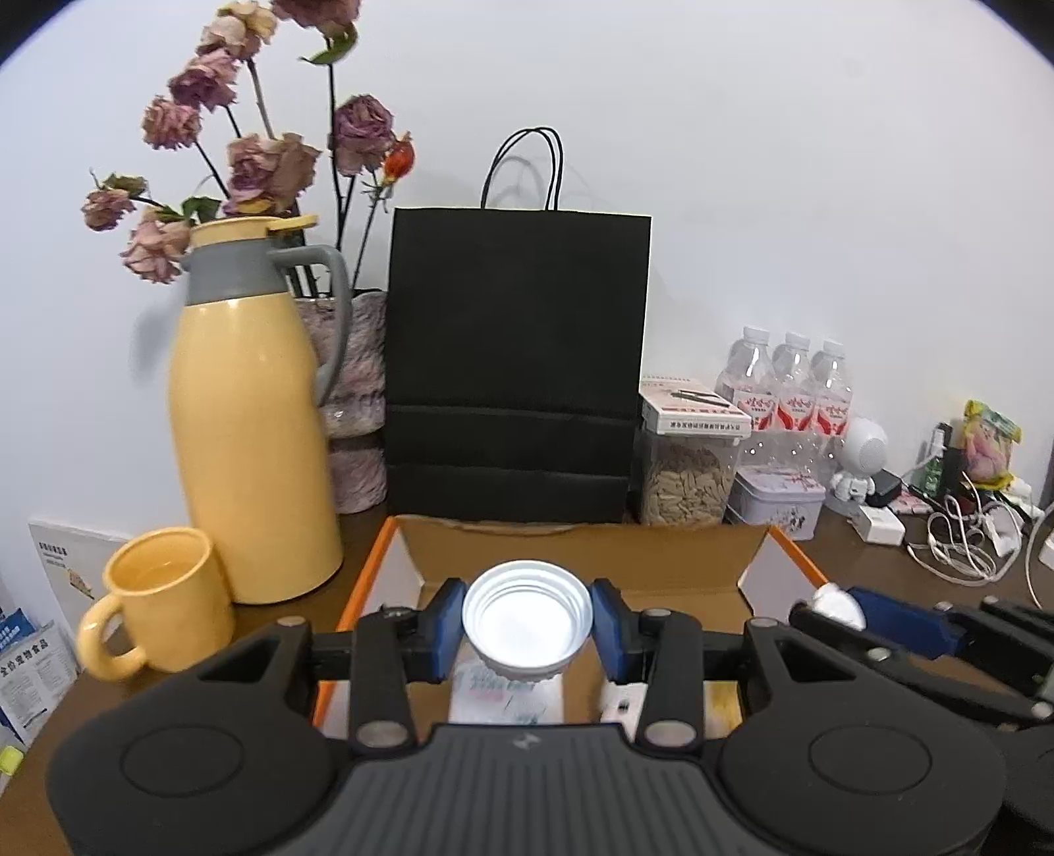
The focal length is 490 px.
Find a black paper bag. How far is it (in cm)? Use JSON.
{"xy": [514, 369], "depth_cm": 47.7}
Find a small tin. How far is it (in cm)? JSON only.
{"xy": [778, 494], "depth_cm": 49.8}
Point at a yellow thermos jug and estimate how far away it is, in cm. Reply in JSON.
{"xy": [251, 448], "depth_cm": 33.1}
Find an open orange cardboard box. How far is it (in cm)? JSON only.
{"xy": [580, 547], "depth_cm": 40.2}
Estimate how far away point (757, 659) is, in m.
0.082
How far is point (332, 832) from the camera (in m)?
0.040
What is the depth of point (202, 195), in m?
0.474
